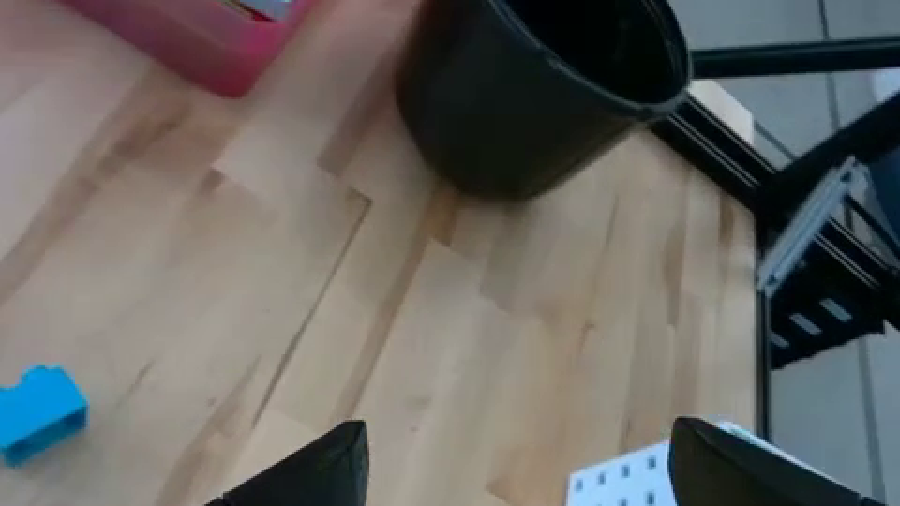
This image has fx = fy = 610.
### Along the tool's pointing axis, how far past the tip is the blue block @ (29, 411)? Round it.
10 centimetres

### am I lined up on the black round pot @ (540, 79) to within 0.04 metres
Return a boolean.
false

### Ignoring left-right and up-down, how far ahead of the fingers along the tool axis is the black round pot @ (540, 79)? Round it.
26 centimetres

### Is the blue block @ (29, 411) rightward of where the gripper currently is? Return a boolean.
false

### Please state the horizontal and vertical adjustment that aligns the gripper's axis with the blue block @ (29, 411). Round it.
17 centimetres to the left / 5 centimetres down

